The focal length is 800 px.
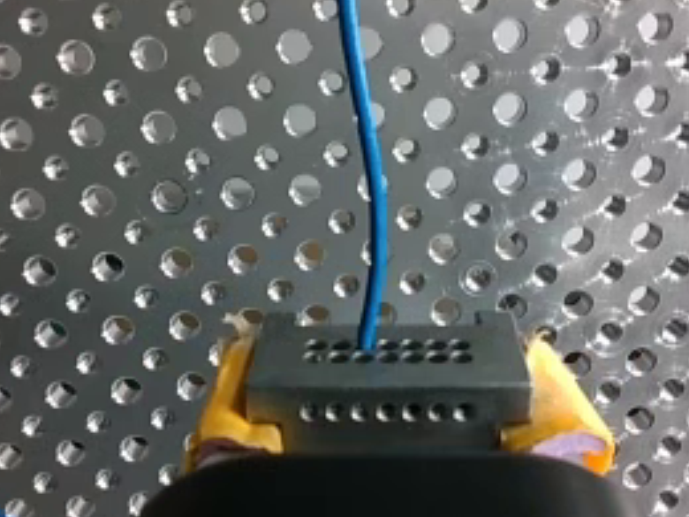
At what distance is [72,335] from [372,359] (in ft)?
0.500

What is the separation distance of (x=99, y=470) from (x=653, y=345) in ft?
0.589

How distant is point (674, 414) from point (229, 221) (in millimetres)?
153

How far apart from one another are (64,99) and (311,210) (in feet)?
0.247

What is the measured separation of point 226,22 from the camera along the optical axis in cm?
22.1

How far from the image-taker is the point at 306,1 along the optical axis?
0.720 ft

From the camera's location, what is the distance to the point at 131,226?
237 mm

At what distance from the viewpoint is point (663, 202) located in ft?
0.766

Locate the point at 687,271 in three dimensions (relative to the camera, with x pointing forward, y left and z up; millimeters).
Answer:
(239, -104, -4)

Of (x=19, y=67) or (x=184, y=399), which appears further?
(x=184, y=399)

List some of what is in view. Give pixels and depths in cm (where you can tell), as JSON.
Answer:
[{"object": "connector", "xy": [388, 383], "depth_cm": 11.5}, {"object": "blue cable", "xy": [374, 186]}]

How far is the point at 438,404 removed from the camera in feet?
0.377

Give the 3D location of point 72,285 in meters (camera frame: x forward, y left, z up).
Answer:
(0.242, 0.081, -0.008)

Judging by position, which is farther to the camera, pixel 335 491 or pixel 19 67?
pixel 19 67

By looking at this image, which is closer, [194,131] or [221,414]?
[221,414]

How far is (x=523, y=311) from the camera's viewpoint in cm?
24.5

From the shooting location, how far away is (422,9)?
21.9 cm

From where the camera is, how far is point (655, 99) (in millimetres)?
228
